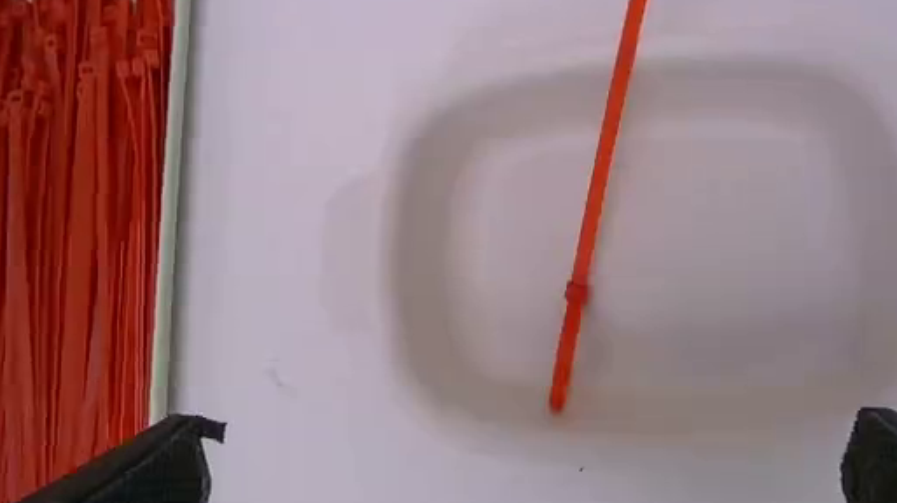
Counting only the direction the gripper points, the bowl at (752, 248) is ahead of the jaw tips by 16 cm.
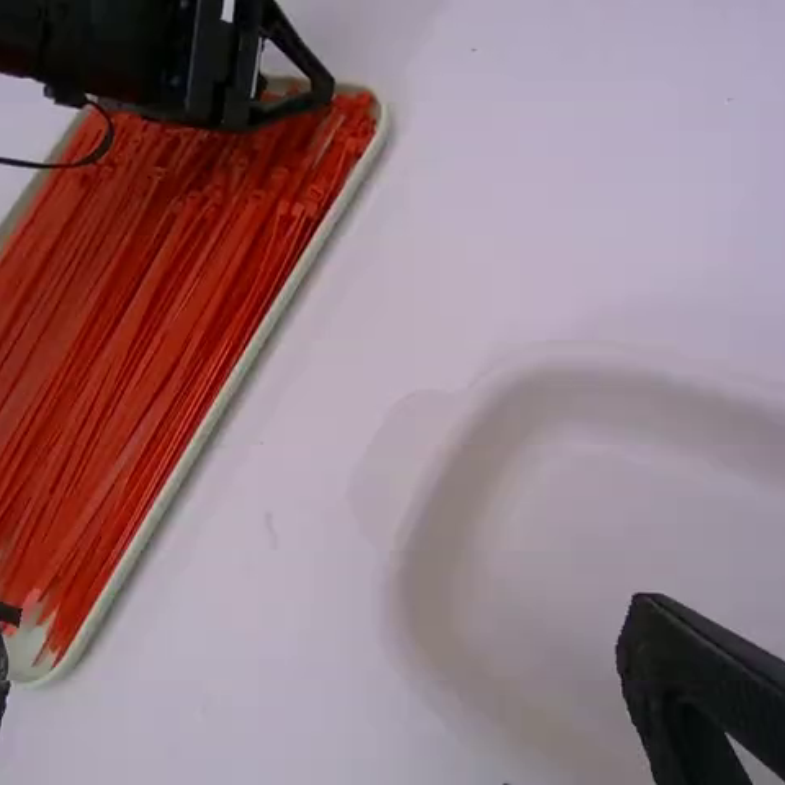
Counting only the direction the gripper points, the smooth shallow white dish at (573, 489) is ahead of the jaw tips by 14 cm.
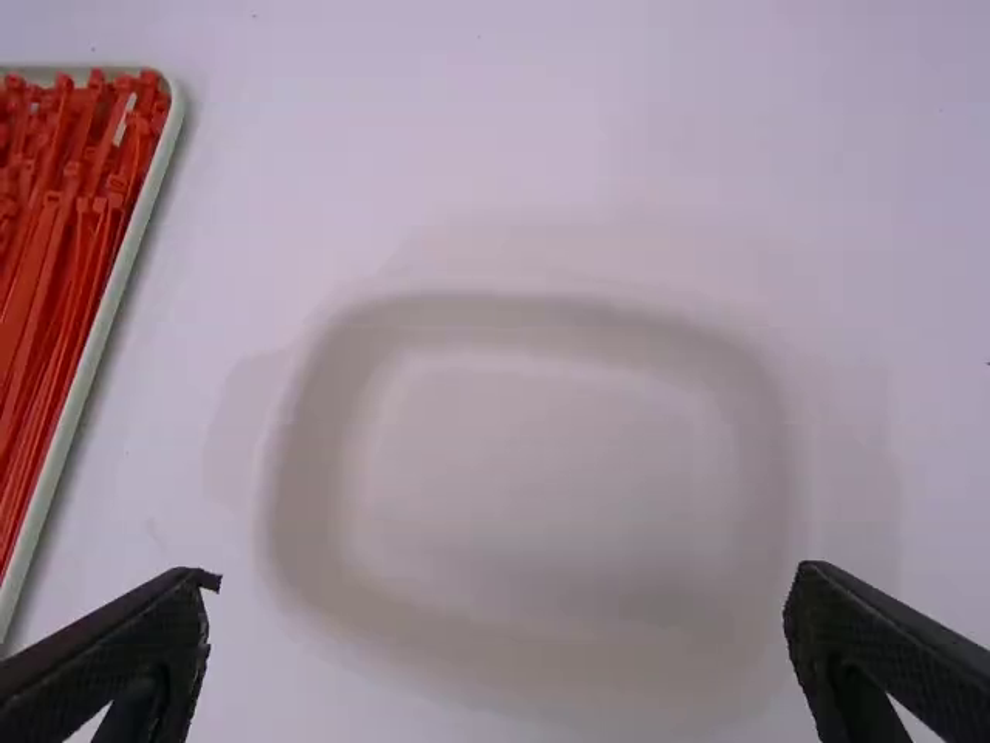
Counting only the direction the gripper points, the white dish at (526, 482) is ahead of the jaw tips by 13 cm.
